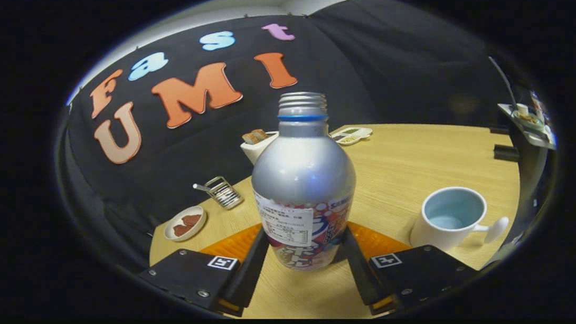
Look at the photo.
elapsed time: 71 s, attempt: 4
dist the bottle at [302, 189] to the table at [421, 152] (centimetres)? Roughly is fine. 34 centimeters.
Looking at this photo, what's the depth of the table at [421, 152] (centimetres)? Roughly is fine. 28 centimeters.
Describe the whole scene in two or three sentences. A gripper faces a metallic bottle without a cap, standing on a light wooden table. A mug is on the right, and a small dish and a few other small items are on the left and behind. A dark cloth backdrop behind the table carries large colourful letters.
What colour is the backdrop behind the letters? Black
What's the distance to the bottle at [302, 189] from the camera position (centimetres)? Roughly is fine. 8 centimeters.
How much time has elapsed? 71 s
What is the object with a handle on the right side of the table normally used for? It is normally used for drinking hot or cold drinks.
